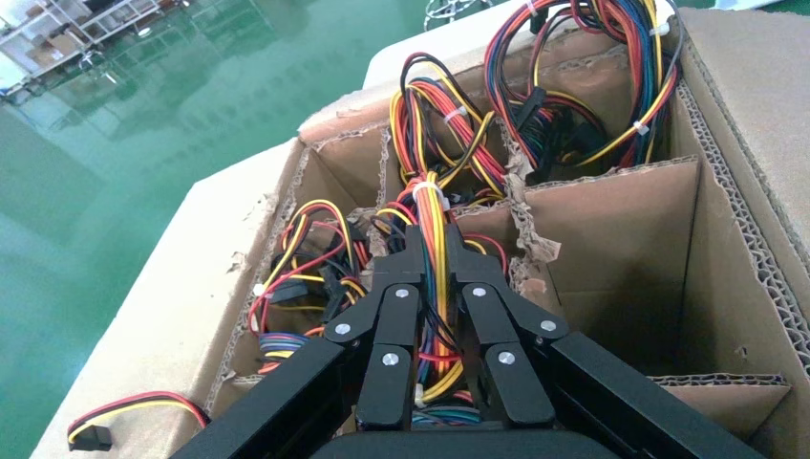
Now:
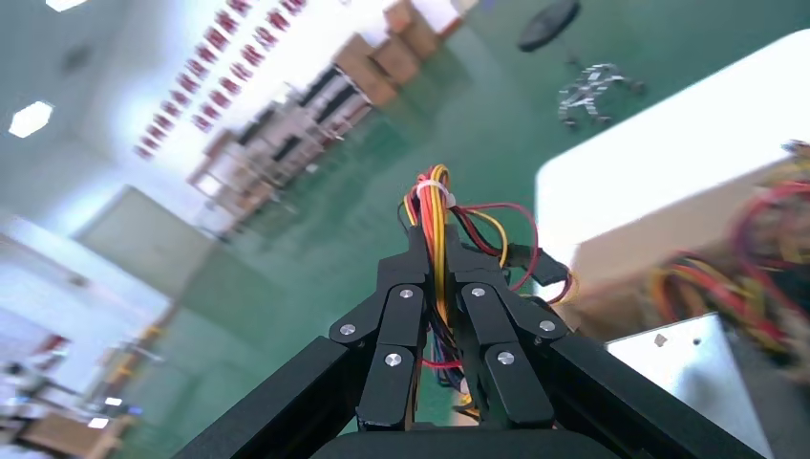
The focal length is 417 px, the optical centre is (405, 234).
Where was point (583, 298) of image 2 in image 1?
[328, 139]
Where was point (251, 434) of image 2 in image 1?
on the gripper
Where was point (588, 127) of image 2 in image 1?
hidden
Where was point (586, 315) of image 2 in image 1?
[331, 163]
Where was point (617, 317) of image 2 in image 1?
[366, 170]
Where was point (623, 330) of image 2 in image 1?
[373, 188]
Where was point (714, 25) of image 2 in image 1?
out of view
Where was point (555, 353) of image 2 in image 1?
on the gripper
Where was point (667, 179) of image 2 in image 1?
hidden
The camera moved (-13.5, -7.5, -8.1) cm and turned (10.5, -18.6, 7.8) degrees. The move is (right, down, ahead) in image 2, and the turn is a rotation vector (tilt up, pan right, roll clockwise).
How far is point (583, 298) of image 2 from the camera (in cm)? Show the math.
Same point in image 1: (328, 139)
Lens distortion: small
Without the rotation = (328, 139) rotated by (-10.5, 18.6, -7.8) degrees = (458, 220)
Parallax in x = 458 - 583 = -125 px
Pixels from centre = 458 - 405 = 53 px
Depth = (focal length * move right - pixels from centre * move ahead) / parallax = (417 * (-13.5) - 53 * (-8.1)) / (-125) = (-5629.5 - (-429.3)) / (-125) = -5200.2 / (-125) = 41.6 cm
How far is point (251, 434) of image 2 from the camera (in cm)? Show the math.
Same point in image 1: it moves with the camera, so can't triangulate
Depth ≈ 7.6 cm
